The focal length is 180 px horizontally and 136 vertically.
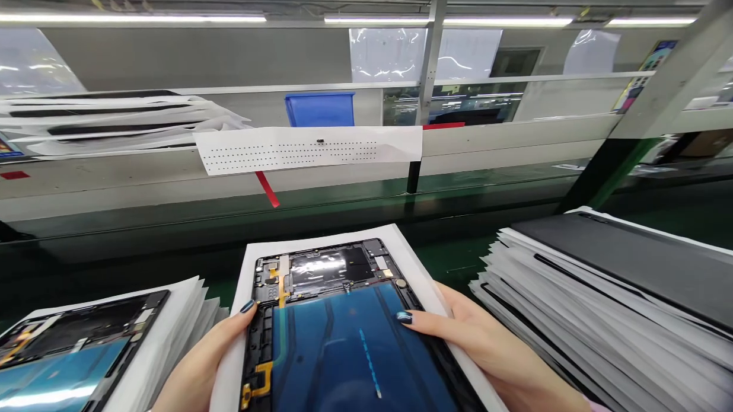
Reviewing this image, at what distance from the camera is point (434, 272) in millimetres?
542

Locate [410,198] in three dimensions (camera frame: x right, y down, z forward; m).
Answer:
(0.270, -0.063, 1.205)

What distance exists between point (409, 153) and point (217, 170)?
0.263 meters

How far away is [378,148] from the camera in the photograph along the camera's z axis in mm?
270

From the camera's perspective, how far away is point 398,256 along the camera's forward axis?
0.225 meters

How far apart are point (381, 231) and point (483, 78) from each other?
3.784 feet

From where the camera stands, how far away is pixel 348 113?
0.569 meters

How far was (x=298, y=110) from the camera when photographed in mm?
525

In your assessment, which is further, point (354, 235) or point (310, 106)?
point (310, 106)

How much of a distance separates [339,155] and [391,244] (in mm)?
177

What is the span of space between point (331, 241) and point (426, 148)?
0.754 ft

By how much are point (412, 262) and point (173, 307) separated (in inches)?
12.79

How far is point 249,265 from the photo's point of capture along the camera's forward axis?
0.195m

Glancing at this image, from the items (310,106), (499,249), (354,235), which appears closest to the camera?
(354,235)

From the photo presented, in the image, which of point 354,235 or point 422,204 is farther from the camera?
point 422,204

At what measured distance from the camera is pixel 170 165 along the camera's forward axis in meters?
0.249

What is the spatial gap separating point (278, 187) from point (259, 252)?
4.121 ft

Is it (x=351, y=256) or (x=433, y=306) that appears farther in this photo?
(x=351, y=256)

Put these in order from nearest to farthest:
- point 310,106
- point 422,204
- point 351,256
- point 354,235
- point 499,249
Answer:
point 351,256 < point 354,235 < point 499,249 < point 310,106 < point 422,204

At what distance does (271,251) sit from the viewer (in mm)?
211

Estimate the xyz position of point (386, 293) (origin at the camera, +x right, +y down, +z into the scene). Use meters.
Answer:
(0.019, 0.118, 0.190)

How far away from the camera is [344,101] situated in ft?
1.794

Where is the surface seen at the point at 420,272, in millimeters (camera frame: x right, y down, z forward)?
(58, 97, 209)
